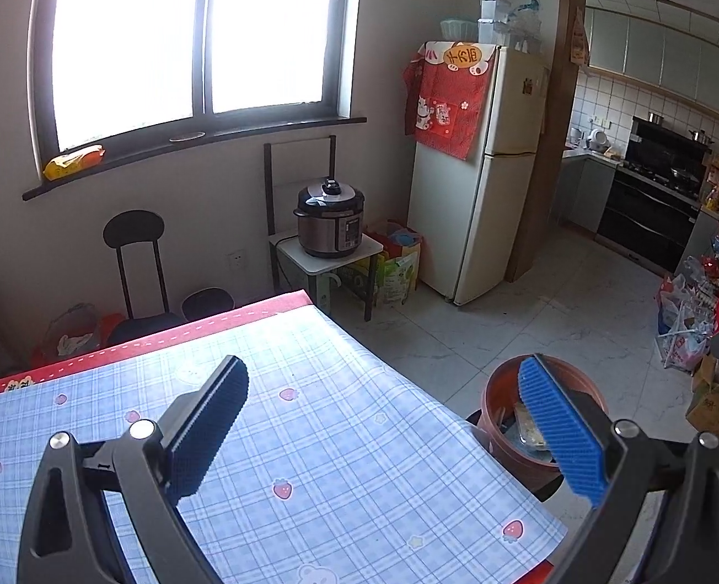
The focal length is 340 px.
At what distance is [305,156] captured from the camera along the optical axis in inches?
56.92

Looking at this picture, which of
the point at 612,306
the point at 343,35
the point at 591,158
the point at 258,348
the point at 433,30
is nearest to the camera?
the point at 258,348

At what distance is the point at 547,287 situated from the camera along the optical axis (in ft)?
6.598

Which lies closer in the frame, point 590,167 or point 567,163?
point 567,163

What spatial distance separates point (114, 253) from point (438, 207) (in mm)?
1518

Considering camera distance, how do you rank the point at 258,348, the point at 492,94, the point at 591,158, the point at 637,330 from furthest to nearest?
the point at 591,158, the point at 637,330, the point at 492,94, the point at 258,348

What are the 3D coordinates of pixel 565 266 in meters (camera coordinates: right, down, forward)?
(1.562, -0.171, 2.246)

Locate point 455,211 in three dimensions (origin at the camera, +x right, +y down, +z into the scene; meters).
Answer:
(0.465, -0.391, 1.582)

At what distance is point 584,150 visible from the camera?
244.3cm

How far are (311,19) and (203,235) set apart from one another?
3.694 ft

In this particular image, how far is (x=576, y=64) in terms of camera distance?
124.0 centimetres

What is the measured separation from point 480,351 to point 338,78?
1.523 m

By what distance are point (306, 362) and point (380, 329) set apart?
44.80 inches

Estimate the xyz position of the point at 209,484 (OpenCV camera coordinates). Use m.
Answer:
(-0.200, 0.256, 0.365)

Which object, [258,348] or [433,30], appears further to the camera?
[433,30]

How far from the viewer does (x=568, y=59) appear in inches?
48.50

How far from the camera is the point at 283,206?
151.4cm

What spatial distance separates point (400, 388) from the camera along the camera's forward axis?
48.5 centimetres

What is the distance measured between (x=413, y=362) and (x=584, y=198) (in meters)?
2.423

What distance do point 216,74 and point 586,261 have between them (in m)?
2.828

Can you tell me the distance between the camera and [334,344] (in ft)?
1.909

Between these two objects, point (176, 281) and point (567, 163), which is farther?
point (567, 163)

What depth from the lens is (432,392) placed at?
1.371m
